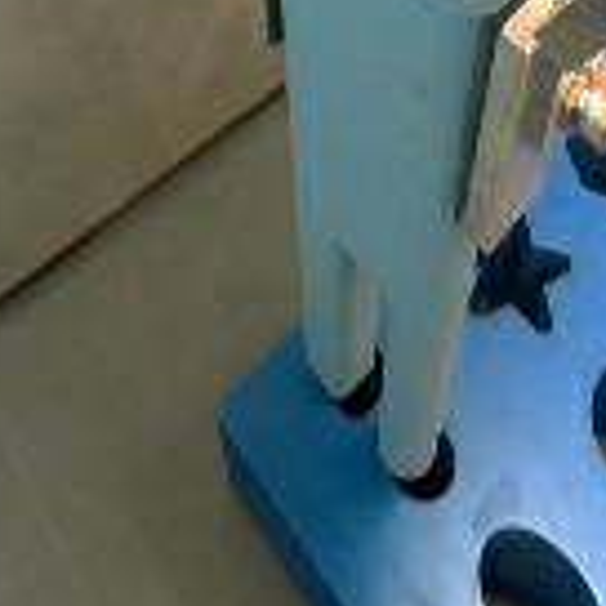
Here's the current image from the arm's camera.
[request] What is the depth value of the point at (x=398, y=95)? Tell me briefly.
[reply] Its depth is about 13.0 cm.
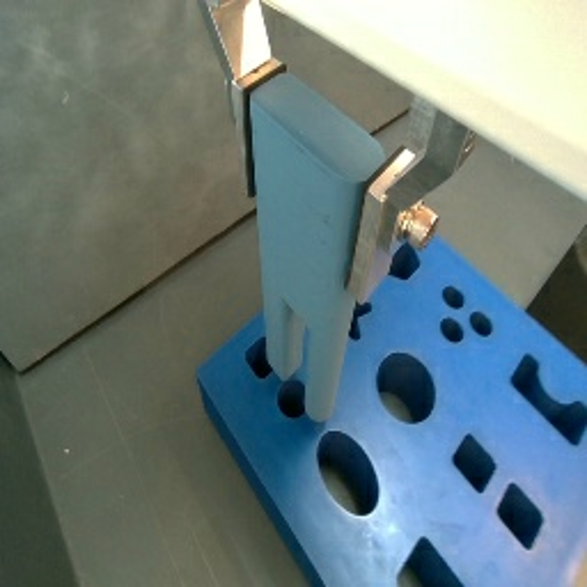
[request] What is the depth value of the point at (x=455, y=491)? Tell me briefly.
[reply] Its depth is about 22.8 cm.
